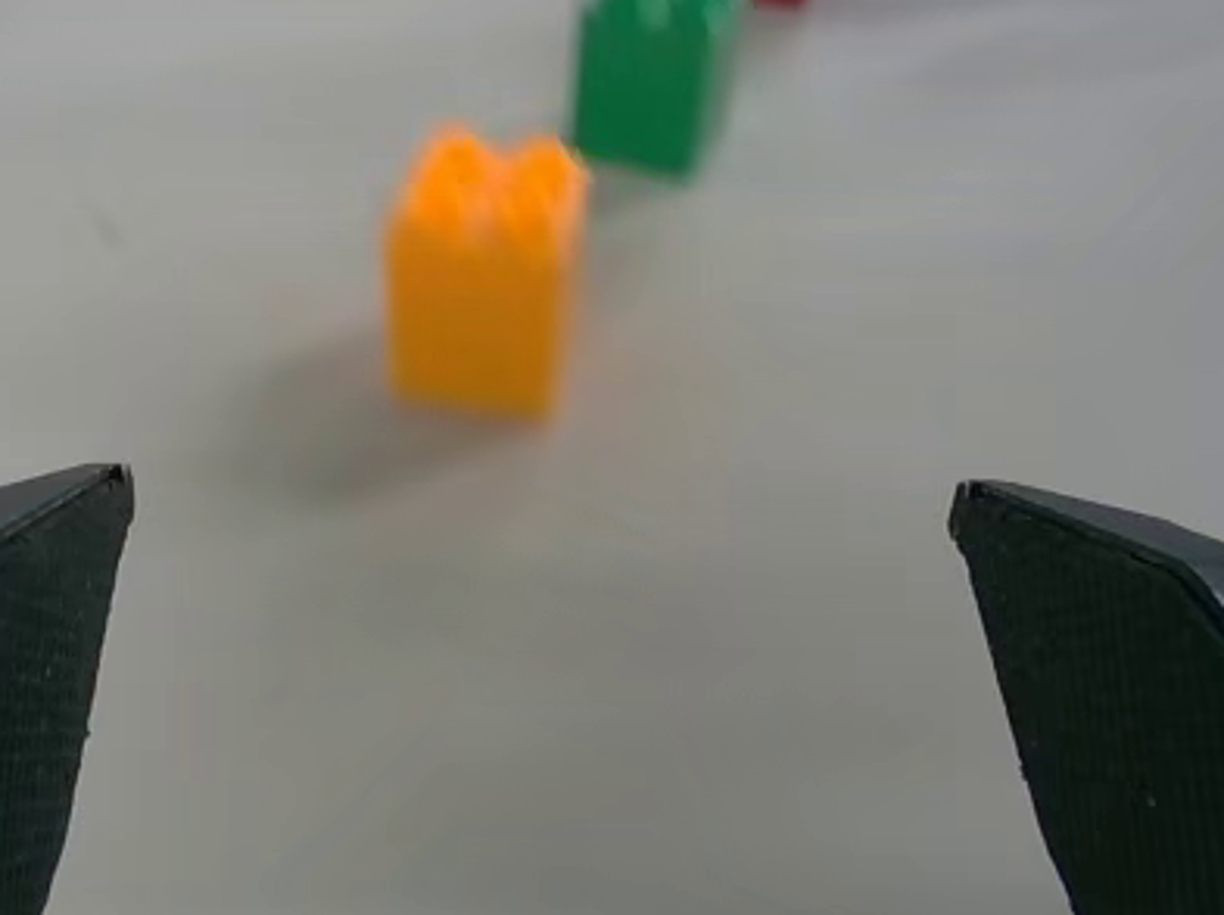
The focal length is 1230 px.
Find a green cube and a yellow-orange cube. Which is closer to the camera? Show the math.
Green cube: at (655, 66), depth: about 27.3 cm
Yellow-orange cube: at (490, 222), depth: about 20.2 cm
Depths: 20.2 < 27.3
Closer: yellow-orange cube
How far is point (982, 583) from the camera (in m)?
0.098
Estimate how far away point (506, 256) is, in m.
0.202
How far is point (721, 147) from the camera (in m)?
0.294
